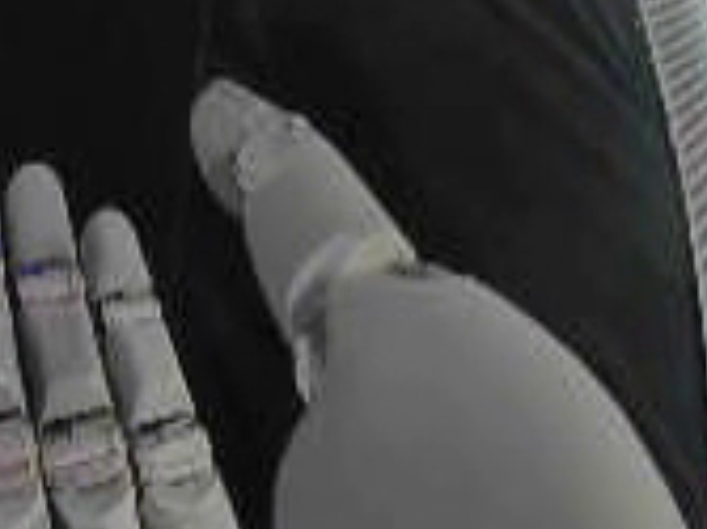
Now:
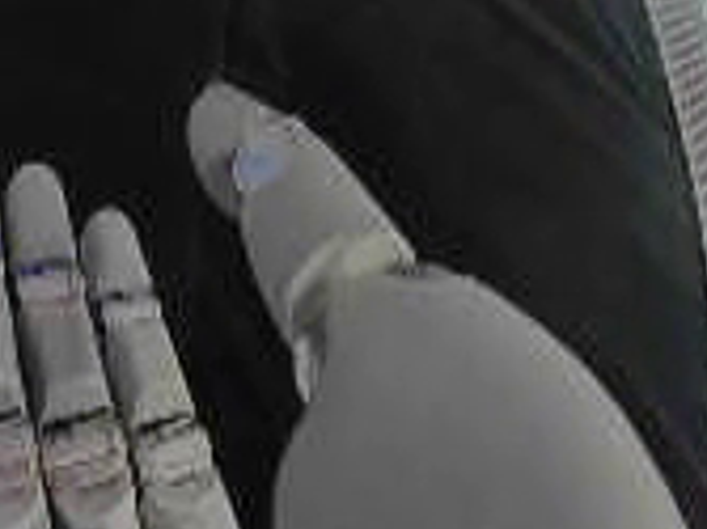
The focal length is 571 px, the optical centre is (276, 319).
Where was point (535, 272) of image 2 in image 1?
[528, 271]
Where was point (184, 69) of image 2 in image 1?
[173, 61]
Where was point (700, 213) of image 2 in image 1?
[688, 209]
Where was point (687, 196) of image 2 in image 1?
[675, 193]
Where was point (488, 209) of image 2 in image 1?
[481, 206]
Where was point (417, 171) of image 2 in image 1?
[409, 167]
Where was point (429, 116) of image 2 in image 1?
[422, 111]
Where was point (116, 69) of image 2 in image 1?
[103, 61]
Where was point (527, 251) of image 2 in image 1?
[519, 250]
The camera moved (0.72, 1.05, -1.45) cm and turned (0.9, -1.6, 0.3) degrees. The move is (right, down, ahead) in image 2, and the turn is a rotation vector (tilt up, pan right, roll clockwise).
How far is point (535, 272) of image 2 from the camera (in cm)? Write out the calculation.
Same point in image 1: (528, 271)
Lens distortion: too large to triangulate
Depth by eye ≈ 84.1 cm
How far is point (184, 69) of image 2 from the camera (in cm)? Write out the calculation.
Same point in image 1: (173, 61)
Lens distortion: too large to triangulate
Depth by eye ≈ 68.8 cm
